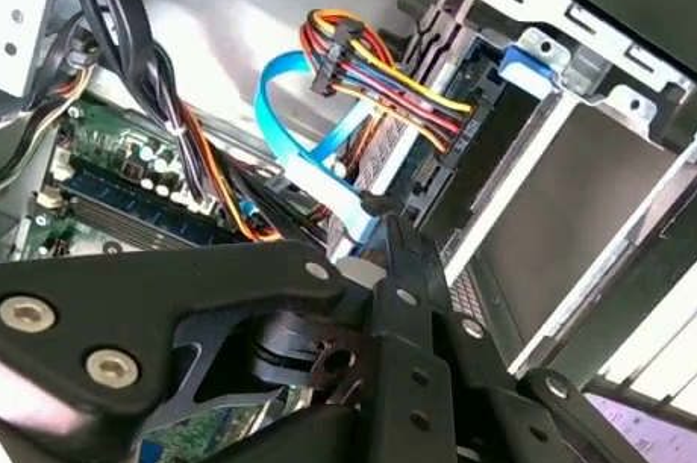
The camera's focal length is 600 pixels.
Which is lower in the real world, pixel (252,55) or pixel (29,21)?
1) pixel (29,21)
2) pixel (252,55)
2) pixel (252,55)

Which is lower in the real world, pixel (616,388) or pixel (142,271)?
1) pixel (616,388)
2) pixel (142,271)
1) pixel (616,388)

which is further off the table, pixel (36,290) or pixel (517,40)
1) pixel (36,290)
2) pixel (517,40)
1) pixel (36,290)

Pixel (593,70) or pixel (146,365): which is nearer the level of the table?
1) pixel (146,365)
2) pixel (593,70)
2) pixel (593,70)

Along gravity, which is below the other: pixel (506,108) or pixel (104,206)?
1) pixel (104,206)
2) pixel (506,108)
1) pixel (104,206)

